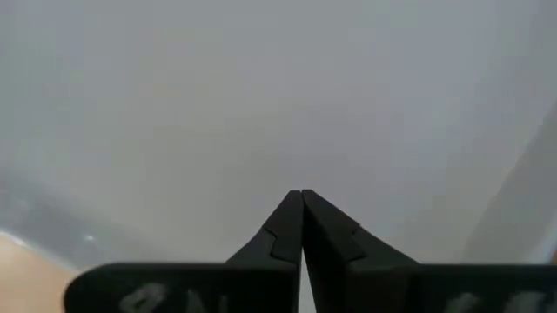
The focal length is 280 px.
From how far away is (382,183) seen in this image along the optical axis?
0.16m

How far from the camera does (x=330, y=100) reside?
0.507 feet

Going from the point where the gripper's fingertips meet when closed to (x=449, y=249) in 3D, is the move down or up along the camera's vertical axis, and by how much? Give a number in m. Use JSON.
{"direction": "down", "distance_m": 0.033}

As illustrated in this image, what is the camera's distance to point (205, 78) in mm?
170

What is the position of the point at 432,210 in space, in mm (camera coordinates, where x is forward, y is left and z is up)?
(153, -84, -30)

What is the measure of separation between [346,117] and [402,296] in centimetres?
12.1

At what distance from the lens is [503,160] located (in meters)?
0.14

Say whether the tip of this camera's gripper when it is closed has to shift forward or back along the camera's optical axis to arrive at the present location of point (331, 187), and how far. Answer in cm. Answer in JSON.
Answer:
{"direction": "forward", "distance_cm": 5.4}

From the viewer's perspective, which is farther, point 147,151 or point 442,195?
point 147,151

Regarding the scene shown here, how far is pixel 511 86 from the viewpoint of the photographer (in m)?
0.14

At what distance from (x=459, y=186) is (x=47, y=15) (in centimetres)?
27.6

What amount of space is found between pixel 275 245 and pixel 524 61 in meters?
0.15

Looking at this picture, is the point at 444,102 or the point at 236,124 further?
the point at 236,124

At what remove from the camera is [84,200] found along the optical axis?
0.674 ft

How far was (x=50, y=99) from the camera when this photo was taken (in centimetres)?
19.8

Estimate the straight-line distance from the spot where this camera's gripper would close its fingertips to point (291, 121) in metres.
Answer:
0.07

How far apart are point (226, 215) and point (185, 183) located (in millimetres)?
34

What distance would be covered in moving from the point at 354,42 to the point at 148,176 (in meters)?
0.15

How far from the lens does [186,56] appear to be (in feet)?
0.56

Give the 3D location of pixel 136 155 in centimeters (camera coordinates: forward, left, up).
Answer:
(18.9, 9.5, 0.0)

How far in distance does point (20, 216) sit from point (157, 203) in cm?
11.6

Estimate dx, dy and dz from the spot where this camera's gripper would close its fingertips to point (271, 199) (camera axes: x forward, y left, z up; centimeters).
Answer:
(6.3, 1.4, -0.8)

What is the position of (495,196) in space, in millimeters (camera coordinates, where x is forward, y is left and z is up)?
(145, -113, -21)

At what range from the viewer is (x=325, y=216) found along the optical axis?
0.265 ft

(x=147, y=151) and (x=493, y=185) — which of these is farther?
(x=147, y=151)
